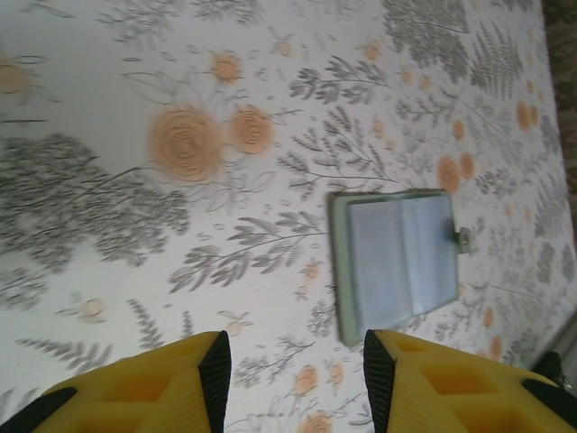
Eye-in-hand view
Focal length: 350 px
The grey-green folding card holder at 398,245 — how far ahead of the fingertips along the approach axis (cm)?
About 16.9cm
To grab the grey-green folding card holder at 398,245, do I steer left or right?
Right
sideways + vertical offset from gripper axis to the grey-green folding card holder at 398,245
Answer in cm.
8.1cm right and 6.9cm down
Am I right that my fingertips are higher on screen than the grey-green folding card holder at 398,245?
No
